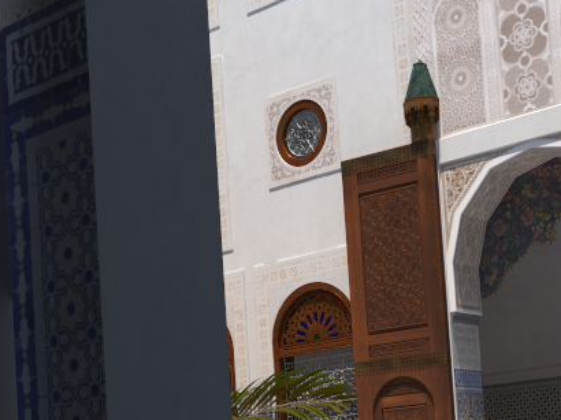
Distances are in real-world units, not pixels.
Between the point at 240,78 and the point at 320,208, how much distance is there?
108 centimetres

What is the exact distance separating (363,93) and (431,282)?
1.22m

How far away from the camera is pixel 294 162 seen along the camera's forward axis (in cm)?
723

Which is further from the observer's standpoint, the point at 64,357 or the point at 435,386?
the point at 435,386

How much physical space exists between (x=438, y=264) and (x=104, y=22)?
5.44 meters

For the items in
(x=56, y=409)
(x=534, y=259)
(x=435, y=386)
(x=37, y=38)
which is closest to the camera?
(x=56, y=409)

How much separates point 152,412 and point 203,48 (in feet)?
1.14

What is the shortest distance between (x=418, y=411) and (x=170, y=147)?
5.42m

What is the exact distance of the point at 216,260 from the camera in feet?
3.58

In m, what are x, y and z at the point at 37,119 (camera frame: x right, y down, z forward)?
(-0.26, -0.09, 1.30)

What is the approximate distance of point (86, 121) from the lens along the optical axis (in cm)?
125

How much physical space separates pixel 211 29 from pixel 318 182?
4.53ft

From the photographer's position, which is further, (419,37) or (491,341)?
(491,341)

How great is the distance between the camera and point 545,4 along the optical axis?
6.28 metres

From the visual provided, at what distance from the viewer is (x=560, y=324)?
8469 millimetres

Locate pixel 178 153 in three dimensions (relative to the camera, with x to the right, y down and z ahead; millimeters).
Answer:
(-90, -48, 1081)

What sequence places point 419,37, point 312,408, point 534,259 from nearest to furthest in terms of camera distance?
1. point 312,408
2. point 419,37
3. point 534,259

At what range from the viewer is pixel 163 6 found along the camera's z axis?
111 cm

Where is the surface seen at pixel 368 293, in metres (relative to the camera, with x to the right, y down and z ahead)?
(0.48, 0.46, 6.61)

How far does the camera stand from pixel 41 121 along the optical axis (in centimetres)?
130

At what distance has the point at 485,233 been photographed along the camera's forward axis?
6.63m

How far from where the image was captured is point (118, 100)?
1.04 metres
